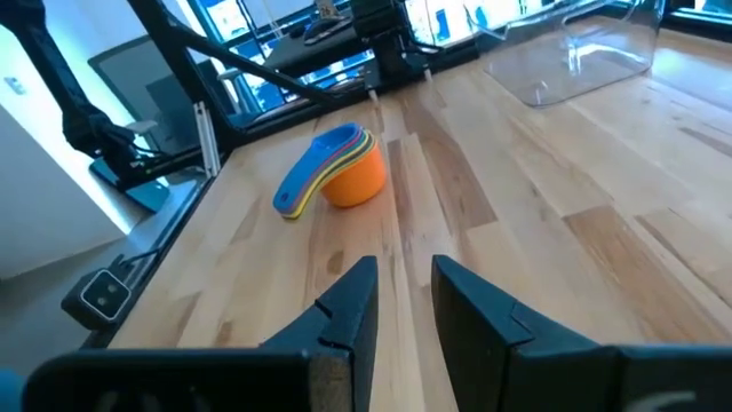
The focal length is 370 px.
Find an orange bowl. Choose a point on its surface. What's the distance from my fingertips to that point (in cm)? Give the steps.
Where the fingertips would meet: at (410, 271), depth ≈ 10.9 cm
Orange bowl: at (355, 187), depth ≈ 40.2 cm
Forward = object depth - fingertip depth = 40.2 - 10.9 = 29.3 cm
Right of the fingertips ≈ -3.1 cm
Down from the fingertips ≈ -4.2 cm
Straight-line distance = sqrt(forward^2 + right^2 + down^2) = sqrt(29.3^2 + (-3.1)^2 + (-4.2)^2) = 29.8 cm
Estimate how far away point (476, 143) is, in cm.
44.0
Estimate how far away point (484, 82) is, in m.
0.58
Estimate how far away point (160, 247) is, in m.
0.51
